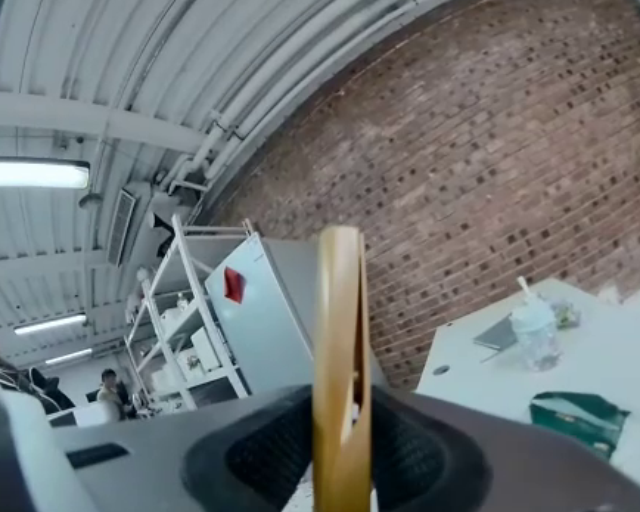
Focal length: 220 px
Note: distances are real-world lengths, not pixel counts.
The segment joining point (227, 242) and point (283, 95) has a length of 119 cm.
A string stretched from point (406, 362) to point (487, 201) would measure 109 cm.
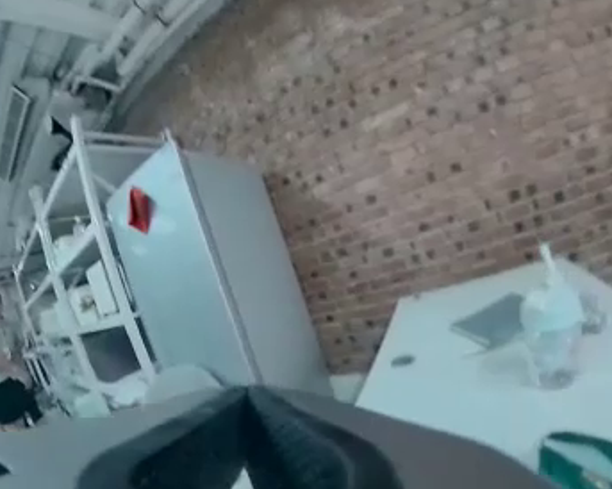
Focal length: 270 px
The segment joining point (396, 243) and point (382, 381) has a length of 75 cm.
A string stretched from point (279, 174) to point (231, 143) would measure 37 cm.
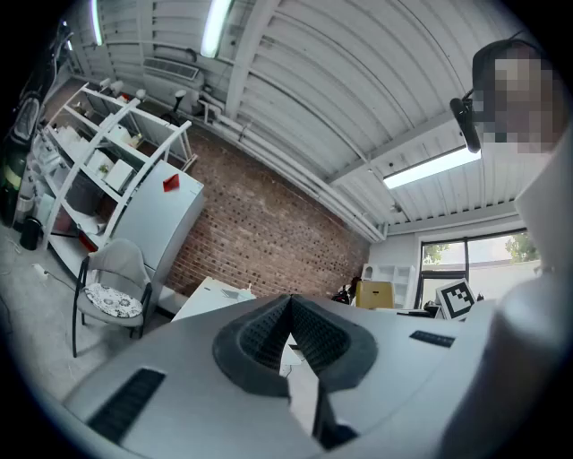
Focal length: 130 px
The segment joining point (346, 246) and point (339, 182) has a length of 139 cm.
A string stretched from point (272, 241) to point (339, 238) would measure 147 cm.
